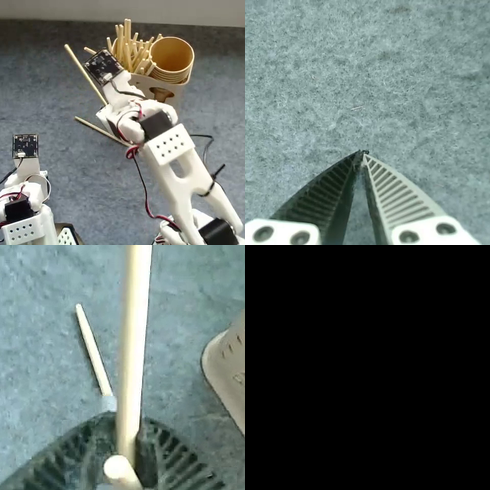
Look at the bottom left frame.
At what distance from the camera does pixel (18,264) appear (centimeters)?
28.1
How far does the camera sit from pixel (21,252) (centimeters)?
28.3
Give me the depth of pixel (224,296). Use centimeters.
28.6
what is distance of pixel (224,457) to the camera
Use centimeters.
26.5
What's the depth of pixel (25,426) in this frame (centimeters)?
26.2
